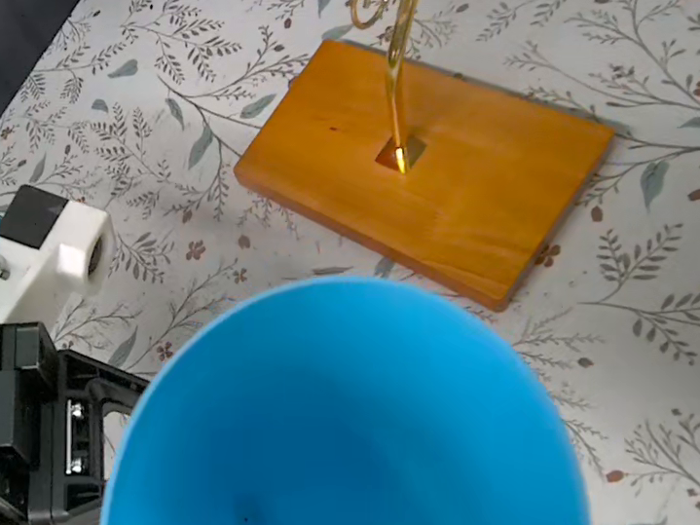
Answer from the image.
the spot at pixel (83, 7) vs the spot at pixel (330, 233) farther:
The spot at pixel (83, 7).
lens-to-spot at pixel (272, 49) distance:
0.578 meters.
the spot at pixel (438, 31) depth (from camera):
0.551 meters.
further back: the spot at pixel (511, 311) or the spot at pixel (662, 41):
The spot at pixel (662, 41).
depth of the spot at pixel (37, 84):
0.625 meters.
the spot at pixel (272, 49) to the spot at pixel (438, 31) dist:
0.130 meters.
